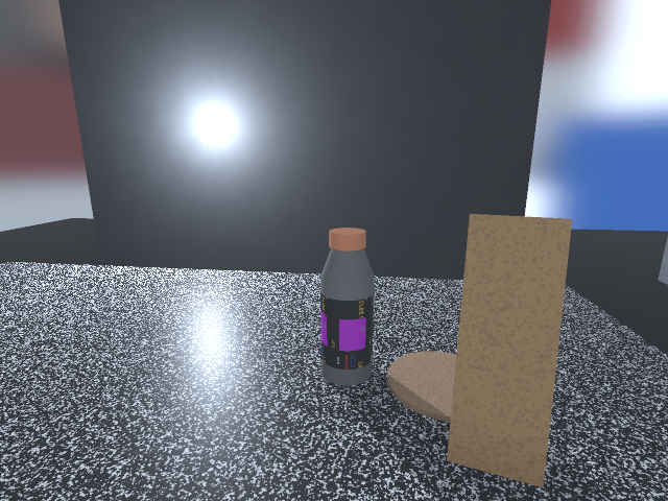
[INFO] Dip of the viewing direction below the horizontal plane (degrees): 14°
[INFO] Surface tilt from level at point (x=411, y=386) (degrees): 0°
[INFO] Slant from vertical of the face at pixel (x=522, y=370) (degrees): 12°
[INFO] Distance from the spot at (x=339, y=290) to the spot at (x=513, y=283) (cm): 12.6 cm
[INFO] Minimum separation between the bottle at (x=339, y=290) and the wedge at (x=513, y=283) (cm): 8.0 cm
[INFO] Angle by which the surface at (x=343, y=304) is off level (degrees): 90°
